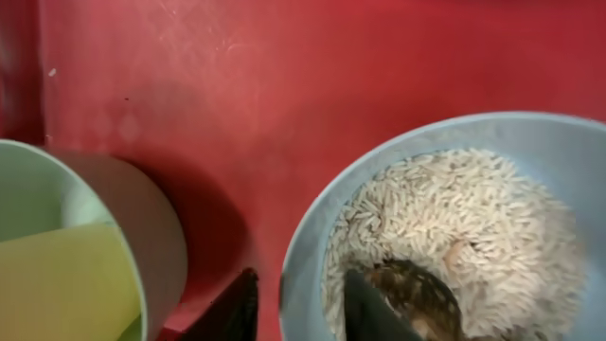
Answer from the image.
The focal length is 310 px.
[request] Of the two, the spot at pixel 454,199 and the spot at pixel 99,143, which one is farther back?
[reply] the spot at pixel 99,143
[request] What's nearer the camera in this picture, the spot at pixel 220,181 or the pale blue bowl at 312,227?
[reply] the pale blue bowl at 312,227
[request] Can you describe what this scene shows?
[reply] Two pale, round-rimmed containers sit on a red surface. The one on the right holds something white and shaggy with a shiny brown object, and the one on the left has a yellow object inside. Two dark, blurry gripper fingertips poke in from the bottom edge.
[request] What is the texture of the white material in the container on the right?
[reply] Shaggy, with short stubby strands
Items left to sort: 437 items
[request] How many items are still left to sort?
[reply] 437 items
